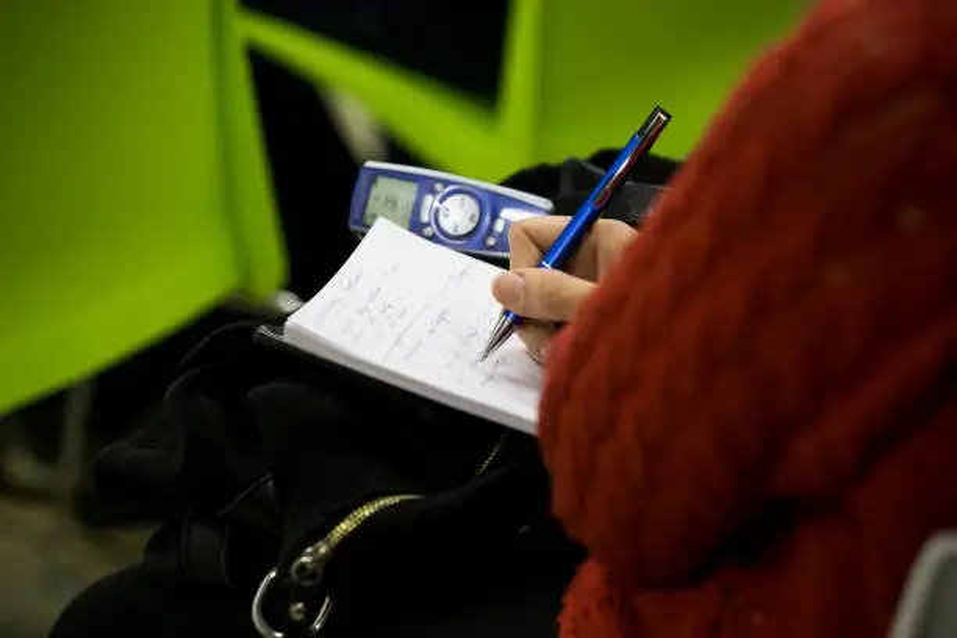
1. What gripper opening do I need for the zipper near x=352, y=523? Give it in mm.
It's about 6 mm across.
2. What gripper opening do I need for the blue pen near x=587, y=216? Give it in mm.
It's about 8 mm across.
3. What gripper opening do I need for the metal chair leg near x=74, y=441? Give it in mm.
It's about 21 mm across.
4. How far does the blue pen near x=587, y=216 extend at its longest? Give it in mm.
It's about 140 mm long.
